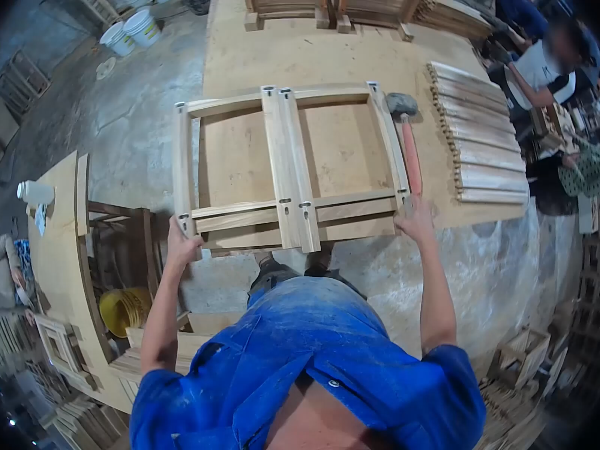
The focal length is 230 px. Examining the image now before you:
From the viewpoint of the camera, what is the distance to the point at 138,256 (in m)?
1.350

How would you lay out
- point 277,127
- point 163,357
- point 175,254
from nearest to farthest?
point 163,357
point 175,254
point 277,127

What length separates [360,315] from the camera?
0.357 metres

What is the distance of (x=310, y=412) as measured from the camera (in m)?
0.169

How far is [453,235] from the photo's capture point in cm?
141.4

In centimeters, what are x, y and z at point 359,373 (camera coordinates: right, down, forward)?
(6.9, 16.8, 21.5)

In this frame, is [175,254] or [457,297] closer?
[175,254]

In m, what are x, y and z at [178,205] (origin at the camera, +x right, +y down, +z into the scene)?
(-0.301, -0.046, 0.518)

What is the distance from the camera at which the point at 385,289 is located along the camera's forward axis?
1.395m

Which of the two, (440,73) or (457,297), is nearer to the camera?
(440,73)

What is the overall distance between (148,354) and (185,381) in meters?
0.205

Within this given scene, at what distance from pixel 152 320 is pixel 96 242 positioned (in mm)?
1550

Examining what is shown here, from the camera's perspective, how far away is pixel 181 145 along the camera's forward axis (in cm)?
52.6

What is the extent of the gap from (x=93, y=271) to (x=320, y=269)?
165.5 cm

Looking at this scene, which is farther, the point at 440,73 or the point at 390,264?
the point at 390,264

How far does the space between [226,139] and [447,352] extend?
0.734m

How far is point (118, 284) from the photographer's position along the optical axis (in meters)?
1.310

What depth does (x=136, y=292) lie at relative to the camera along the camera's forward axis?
1270mm

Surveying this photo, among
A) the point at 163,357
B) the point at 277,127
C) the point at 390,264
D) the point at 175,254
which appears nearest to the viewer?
the point at 163,357

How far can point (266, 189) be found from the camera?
1.984ft

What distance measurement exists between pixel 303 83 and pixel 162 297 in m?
0.694

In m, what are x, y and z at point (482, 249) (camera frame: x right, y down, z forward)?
(1.446, 0.203, 1.394)

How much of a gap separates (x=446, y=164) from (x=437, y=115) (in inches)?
6.85
